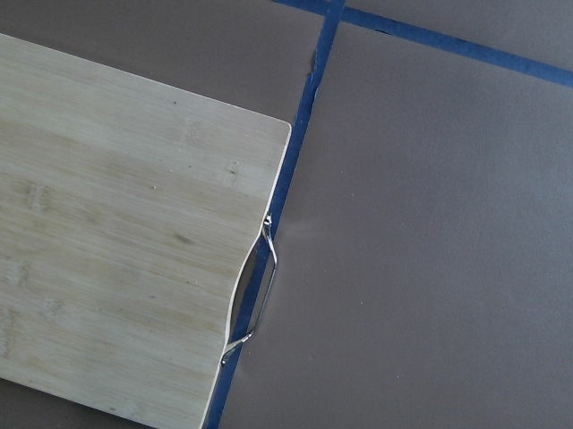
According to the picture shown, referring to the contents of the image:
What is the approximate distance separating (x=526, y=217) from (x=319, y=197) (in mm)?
150

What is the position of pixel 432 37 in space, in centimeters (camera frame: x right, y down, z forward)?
(10.2, -12.3, 28.9)

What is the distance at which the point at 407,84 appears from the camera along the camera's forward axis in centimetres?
29.3

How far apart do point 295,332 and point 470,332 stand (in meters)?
0.130

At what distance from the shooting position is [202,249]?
0.973ft

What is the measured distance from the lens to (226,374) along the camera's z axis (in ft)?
1.032

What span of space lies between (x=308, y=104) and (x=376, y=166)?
0.218ft

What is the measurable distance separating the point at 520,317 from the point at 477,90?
0.169m

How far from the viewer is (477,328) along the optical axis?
30.7cm

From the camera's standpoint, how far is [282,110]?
29.6 centimetres

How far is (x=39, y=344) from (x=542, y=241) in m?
0.378

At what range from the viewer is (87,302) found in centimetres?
30.3

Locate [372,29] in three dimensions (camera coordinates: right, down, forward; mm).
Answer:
(59, -129, 290)

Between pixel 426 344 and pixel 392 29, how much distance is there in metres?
0.230

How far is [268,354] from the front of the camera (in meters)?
0.312

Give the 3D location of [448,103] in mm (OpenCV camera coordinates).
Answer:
(114, -78, 293)

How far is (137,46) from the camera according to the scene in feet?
0.971

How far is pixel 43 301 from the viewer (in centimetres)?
30.5
